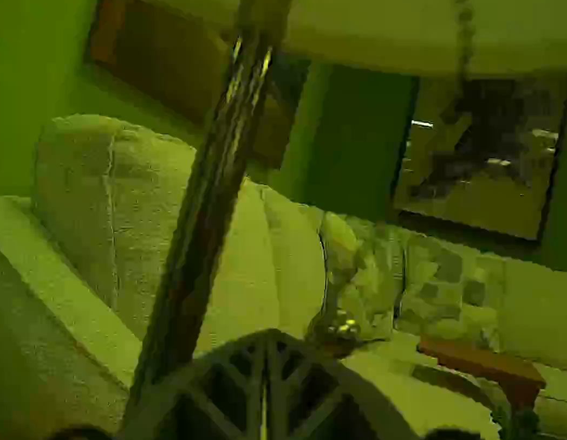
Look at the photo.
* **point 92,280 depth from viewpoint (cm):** 60.6
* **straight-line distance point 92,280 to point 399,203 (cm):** 239.0
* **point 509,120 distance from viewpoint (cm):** 274.4
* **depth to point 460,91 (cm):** 280.9
